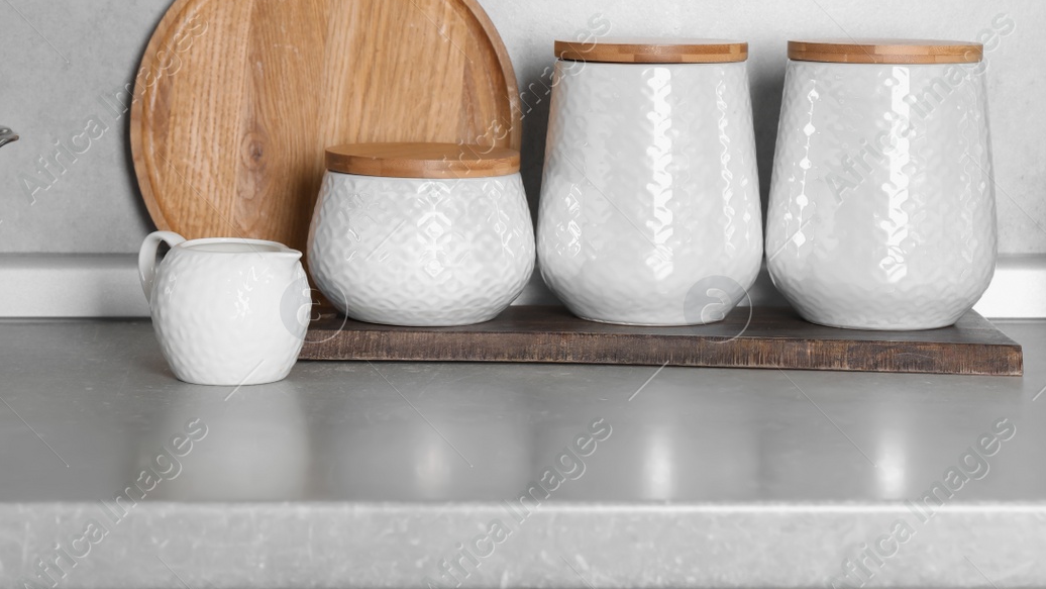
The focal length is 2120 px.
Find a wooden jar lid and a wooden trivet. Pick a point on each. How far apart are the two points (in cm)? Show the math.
Wooden jar lid: pixel (421, 159), depth ≈ 113.3 cm
Wooden trivet: pixel (673, 345), depth ≈ 112.5 cm
Offset across the image ≈ 16.7 cm
Depth offset = 113.3 - 112.5 = 0.8 cm
Straight-line distance = √(offset across the image² + depth offset²) = √(16.7² + 0.8²) = 16.7 cm
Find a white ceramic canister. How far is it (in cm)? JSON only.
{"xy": [881, 183], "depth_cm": 113.7}
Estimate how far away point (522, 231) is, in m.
1.15
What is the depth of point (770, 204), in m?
1.18
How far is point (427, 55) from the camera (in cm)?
124.5
